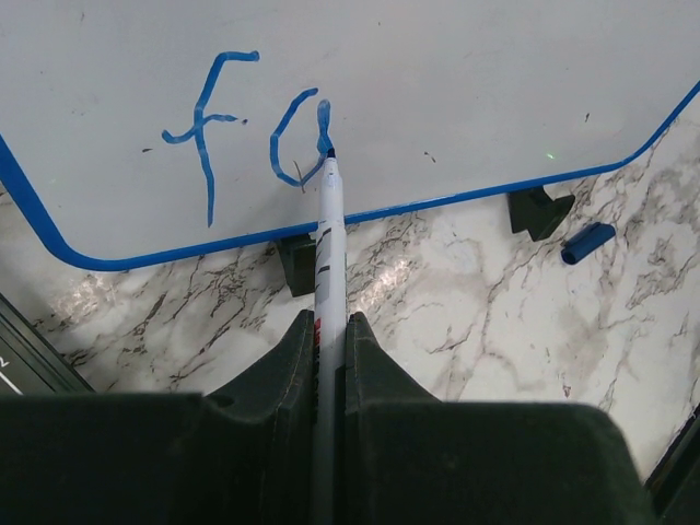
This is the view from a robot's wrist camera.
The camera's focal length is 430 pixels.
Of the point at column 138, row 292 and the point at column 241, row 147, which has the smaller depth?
Should be the point at column 241, row 147.
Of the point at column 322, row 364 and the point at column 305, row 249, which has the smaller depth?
Should be the point at column 322, row 364.
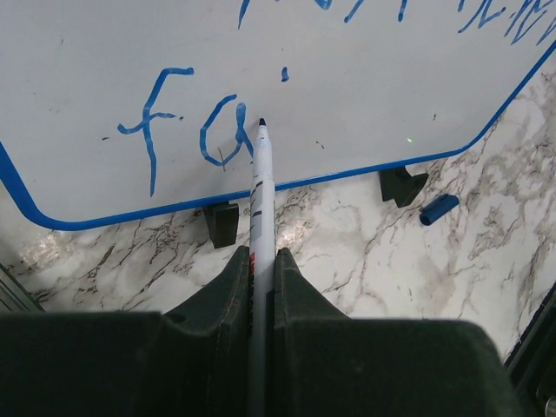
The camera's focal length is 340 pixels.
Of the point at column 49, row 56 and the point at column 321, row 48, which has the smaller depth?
Should be the point at column 49, row 56.
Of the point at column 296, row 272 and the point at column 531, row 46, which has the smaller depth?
Should be the point at column 296, row 272.
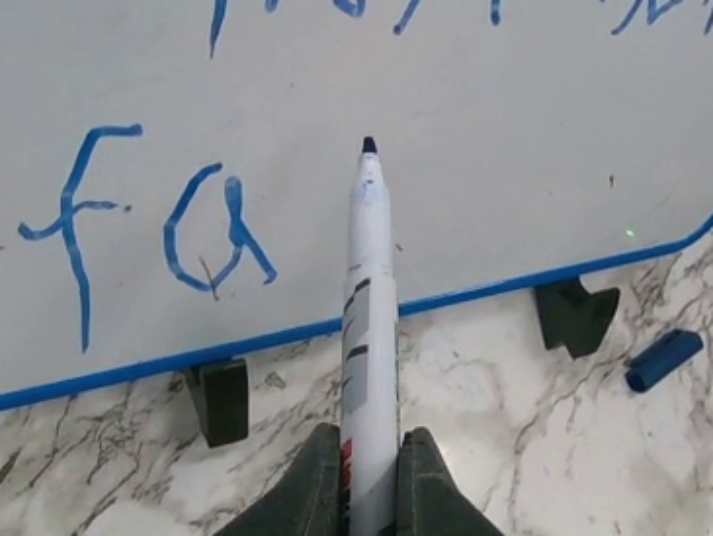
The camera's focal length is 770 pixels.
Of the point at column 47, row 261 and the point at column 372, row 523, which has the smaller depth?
Should be the point at column 372, row 523.
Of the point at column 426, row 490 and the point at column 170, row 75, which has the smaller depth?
Should be the point at column 426, row 490.
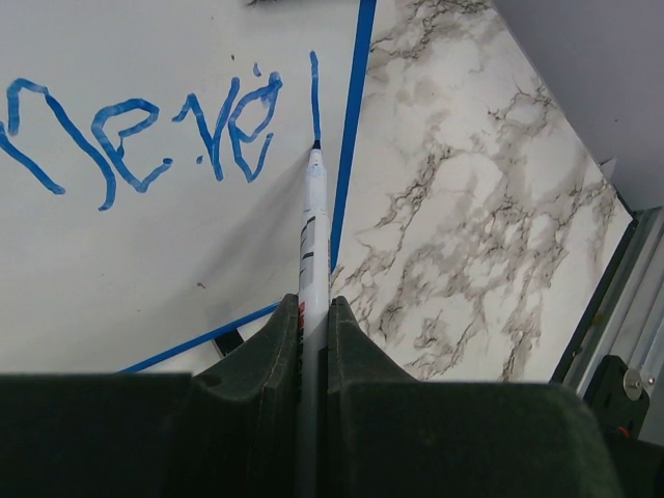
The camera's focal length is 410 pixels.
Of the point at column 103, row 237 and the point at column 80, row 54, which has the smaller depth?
Should be the point at column 80, row 54.
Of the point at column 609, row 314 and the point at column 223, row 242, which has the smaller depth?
Should be the point at column 223, row 242.
